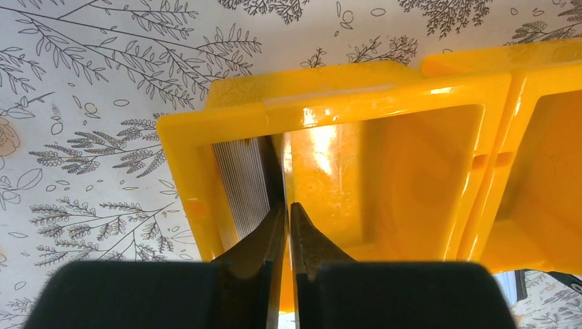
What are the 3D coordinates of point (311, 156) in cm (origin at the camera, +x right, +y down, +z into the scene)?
(1.3, -0.7, 19.1)

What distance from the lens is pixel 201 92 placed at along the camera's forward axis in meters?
0.164

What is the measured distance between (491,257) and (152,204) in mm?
252

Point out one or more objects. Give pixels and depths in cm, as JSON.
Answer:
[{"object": "striped silver credit card", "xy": [240, 181], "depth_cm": 13.6}]

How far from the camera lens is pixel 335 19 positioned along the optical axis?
0.155m

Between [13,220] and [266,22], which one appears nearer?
[266,22]

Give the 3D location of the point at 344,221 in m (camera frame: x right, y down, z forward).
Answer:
(0.039, 0.041, 0.225)

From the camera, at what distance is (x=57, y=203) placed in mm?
186

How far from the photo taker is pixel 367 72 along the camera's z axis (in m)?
0.152

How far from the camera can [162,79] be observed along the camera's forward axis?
15.7 cm

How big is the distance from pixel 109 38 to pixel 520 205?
0.311 m

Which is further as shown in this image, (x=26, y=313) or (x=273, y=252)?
(x=26, y=313)

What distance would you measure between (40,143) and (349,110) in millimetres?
175

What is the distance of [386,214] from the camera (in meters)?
0.207

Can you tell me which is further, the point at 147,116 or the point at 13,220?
the point at 13,220

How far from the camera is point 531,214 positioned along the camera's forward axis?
0.761 ft

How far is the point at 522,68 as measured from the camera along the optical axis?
102 millimetres

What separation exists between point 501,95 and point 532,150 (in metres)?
0.155
